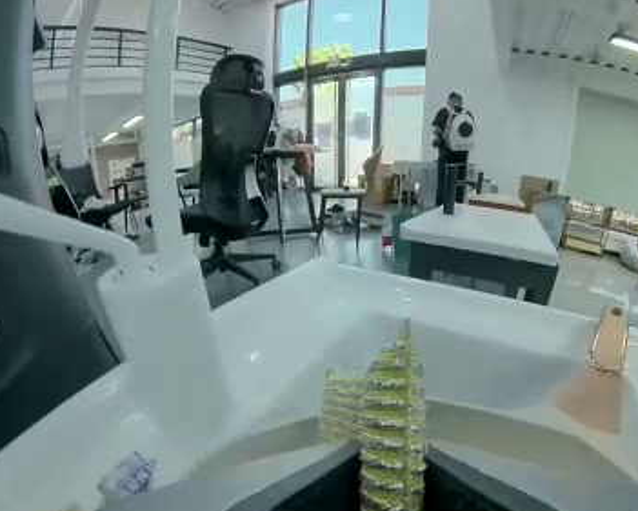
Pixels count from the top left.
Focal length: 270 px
I need to know which is nearer the camera, point <593, 200> or point <304, 244>.
point <304, 244>
How big is the depth gap between point <413, 84> and point <237, 73>?
2.84 meters
Between point <235, 451> and point <577, 211>, which is further from where the shot was taken?
point <577, 211>
